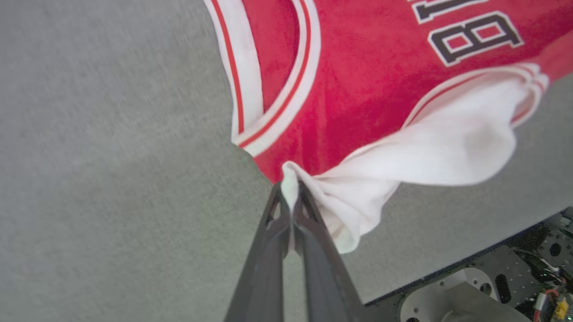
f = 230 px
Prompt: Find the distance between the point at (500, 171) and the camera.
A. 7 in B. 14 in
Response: A.

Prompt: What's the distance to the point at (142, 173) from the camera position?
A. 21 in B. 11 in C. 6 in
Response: C.

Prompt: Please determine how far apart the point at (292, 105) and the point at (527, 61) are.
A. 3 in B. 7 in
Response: B.

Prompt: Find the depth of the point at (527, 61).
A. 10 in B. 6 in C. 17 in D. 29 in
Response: B.

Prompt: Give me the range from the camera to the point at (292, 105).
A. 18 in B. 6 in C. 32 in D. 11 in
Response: B.

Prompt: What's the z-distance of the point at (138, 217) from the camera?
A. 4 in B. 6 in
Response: B.

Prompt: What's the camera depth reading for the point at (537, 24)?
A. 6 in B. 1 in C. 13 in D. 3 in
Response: A.

